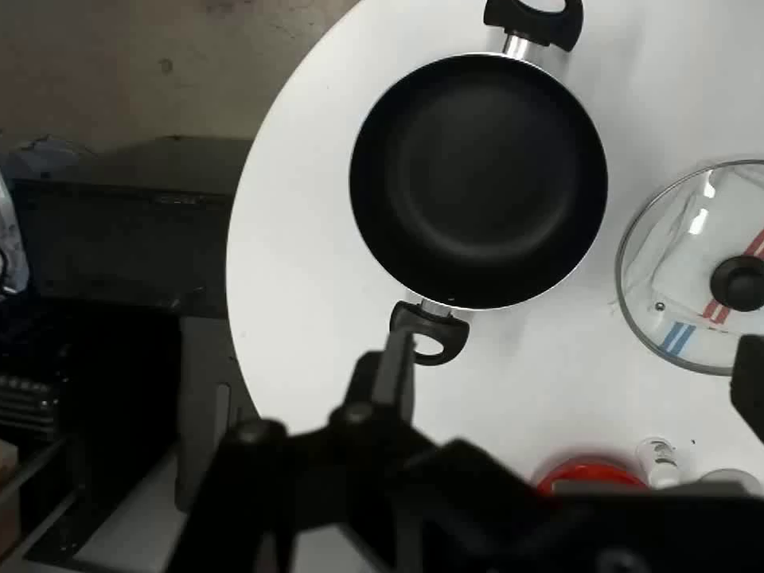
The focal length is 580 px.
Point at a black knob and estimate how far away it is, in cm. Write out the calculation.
Pixel: (742, 283)
Opposite edges: (735, 310), (748, 256)
Apparent size = √((748 - 735)² + (310 - 256)²) = 56 px
Actual size ≈ 5.8 cm
Distance from the camera = focal length · actual size / apparent size = 580 · 5.8 / 56 = 60.1 cm
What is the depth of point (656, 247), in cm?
65.6
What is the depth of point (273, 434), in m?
0.106
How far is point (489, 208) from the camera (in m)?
0.665
